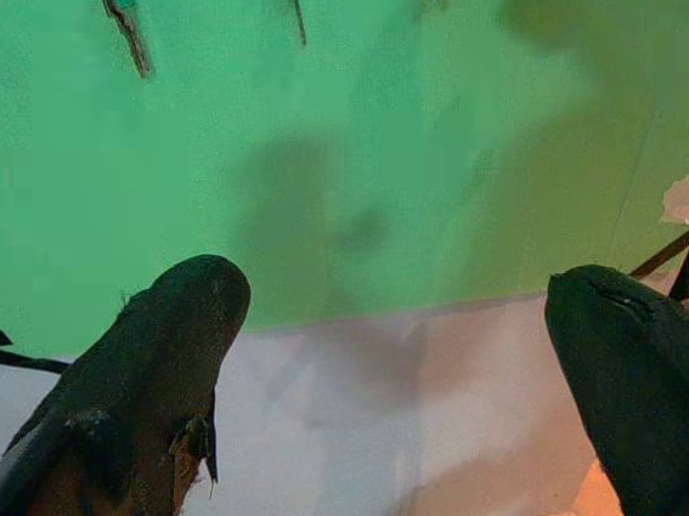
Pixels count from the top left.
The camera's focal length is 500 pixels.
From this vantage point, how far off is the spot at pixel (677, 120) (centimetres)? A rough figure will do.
~35 cm
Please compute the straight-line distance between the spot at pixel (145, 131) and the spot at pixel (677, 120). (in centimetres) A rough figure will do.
~37 cm
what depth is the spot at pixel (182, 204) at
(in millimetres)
~327 mm
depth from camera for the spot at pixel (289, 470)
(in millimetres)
~537 mm
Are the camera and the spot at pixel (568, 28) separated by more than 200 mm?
yes
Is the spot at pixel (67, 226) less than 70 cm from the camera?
yes
